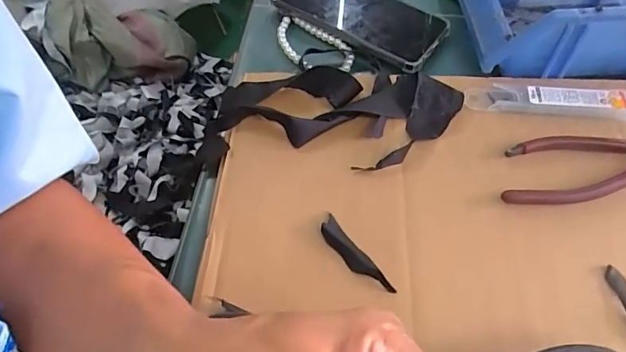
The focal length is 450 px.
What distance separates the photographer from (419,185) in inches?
12.27

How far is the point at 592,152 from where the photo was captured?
32.0 centimetres

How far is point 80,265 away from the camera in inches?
8.07

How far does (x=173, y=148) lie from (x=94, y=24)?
41.9cm

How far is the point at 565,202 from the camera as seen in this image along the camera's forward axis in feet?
0.97

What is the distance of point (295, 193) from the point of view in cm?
31.5

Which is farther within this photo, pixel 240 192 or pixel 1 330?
pixel 240 192

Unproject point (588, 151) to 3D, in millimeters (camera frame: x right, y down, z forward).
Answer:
(203, -19, 321)

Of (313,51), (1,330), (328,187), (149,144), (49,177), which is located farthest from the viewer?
(149,144)

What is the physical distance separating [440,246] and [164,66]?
46.59 inches

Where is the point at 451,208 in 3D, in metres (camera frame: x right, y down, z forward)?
(0.095, 0.022, 0.306)

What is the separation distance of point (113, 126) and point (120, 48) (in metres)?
0.23

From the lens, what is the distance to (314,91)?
1.152ft

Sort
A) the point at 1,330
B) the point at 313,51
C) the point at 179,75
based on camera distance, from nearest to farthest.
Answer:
the point at 1,330, the point at 313,51, the point at 179,75

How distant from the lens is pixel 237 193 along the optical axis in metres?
0.32

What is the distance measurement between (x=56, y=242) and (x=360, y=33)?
0.29 m

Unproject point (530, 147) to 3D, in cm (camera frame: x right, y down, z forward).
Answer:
(15.9, -2.1, 31.9)

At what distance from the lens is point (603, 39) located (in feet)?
1.11

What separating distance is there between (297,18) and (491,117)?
0.670 feet

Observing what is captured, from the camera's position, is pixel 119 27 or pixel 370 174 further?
pixel 119 27

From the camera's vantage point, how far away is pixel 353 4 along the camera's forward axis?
422 mm

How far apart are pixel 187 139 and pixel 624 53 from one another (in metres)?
0.98

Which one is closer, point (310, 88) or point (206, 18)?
point (310, 88)
